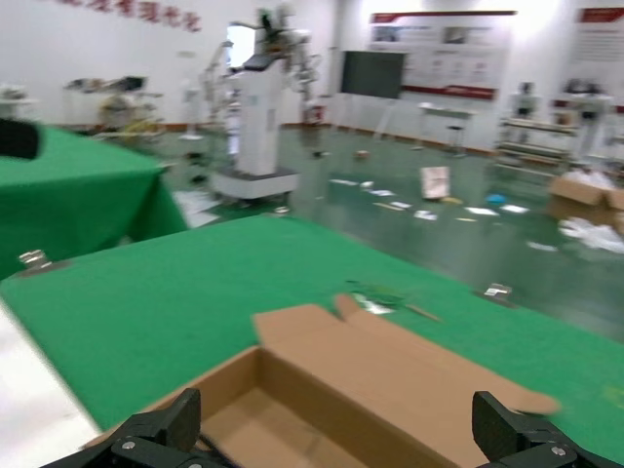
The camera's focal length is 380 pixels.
1. Which has the larger distance to the camera, the spot at pixel x=394, y=87 or the spot at pixel x=116, y=398?
spot at pixel x=394, y=87
2. What depth would a depth sensor at the camera report for the spot at pixel x=50, y=265, in m? Round it.
0.6
3. Estimate the distance that separates the spot at pixel x=491, y=110 and the spot at pixel x=394, y=87. Measure in m. Round it.
1.7
4. Seen from the camera, which is farther off, the spot at pixel x=491, y=110 or the spot at pixel x=108, y=66?
spot at pixel x=491, y=110
5. What margin of depth does the spot at pixel x=541, y=149 have over the spot at pixel x=262, y=276, in m? Round it.
5.0
6. What's the distance between the spot at pixel x=116, y=398 and the spot at pixel x=50, y=265, in m? Round it.
0.3
